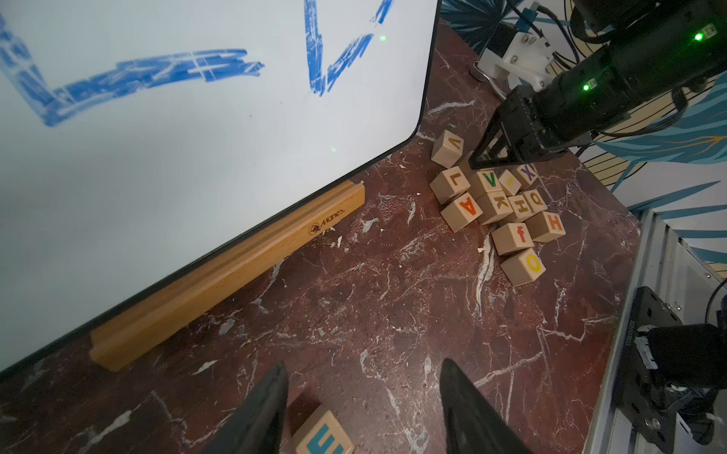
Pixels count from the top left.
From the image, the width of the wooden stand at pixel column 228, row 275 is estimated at 25 mm.
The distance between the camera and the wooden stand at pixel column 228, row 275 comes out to 160 mm.
